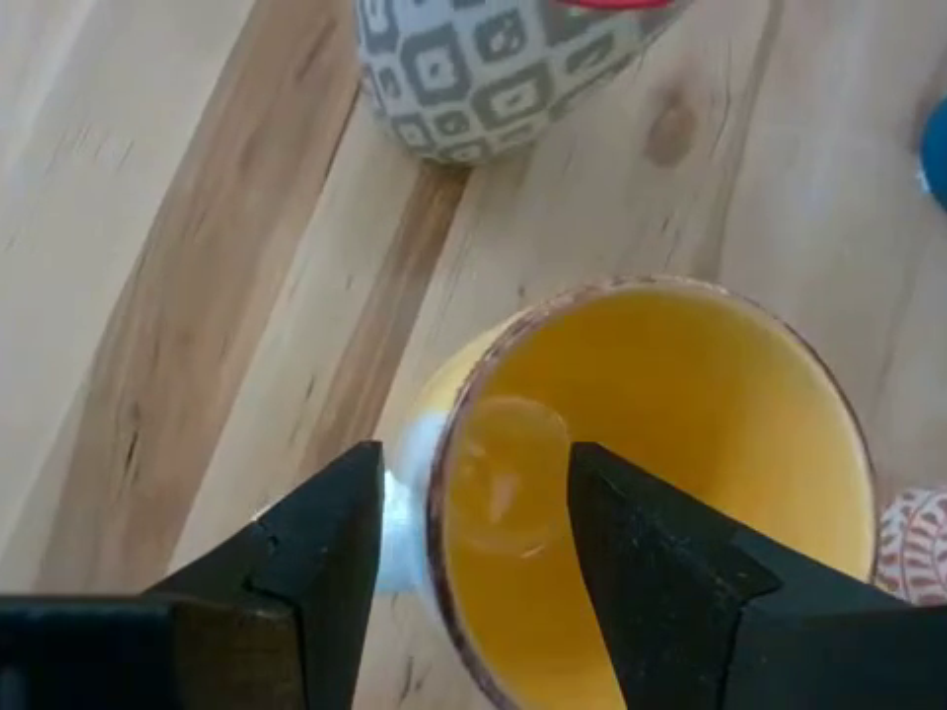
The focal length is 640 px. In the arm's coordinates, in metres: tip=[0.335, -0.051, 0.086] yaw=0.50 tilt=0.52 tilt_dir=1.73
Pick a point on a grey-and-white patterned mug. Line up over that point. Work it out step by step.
Grey-and-white patterned mug: pixel (482, 68)
Where the gripper would land: (402, 461)
Offset right in the image ≈ 0.006 m
Offset up in the image ≈ 0.089 m
Image right, in the arm's axes = (cos(yaw), sin(yaw)) = (cos(0.50), sin(0.50)) = (0.878, 0.479)
Image up, in the arm's axes = (-sin(yaw), cos(yaw)) = (-0.479, 0.878)
Move = offset right × image right + offset up × image up = 0.006 × (0.878, 0.479) + 0.089 × (-0.479, 0.878) = (-0.037, 0.081) m
Goal = tip + move = (0.335, -0.051) + (-0.037, 0.081) = (0.298, 0.030) m
Distance to move = √((-0.037)² + 0.081²) = 0.089 m
Lined up already (within 0.02 m)? 0.089 ≥ 0.02, so no
